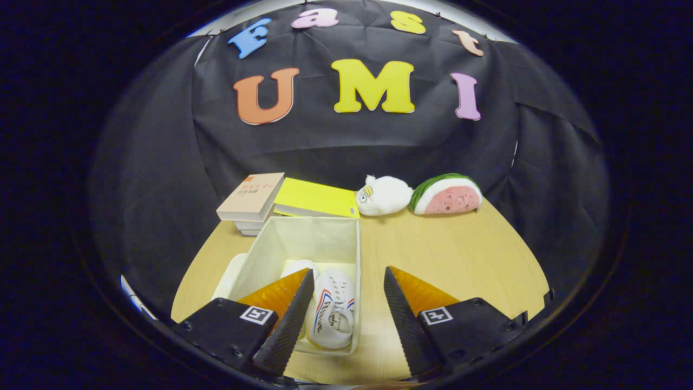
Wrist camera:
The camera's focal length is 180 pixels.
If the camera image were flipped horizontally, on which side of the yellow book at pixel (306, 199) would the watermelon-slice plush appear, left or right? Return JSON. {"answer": "left"}
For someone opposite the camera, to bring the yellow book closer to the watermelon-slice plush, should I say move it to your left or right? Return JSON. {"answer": "left"}
